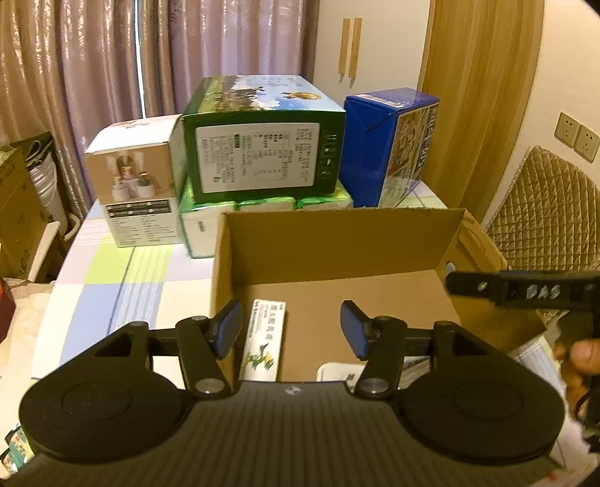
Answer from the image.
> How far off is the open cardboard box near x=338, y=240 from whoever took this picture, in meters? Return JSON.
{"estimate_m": 0.364}
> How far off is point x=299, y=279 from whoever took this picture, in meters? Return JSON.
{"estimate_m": 0.398}
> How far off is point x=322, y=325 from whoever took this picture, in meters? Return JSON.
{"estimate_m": 0.359}
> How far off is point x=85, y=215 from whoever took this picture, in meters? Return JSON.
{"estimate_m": 1.293}
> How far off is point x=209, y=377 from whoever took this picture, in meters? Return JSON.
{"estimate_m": 0.064}
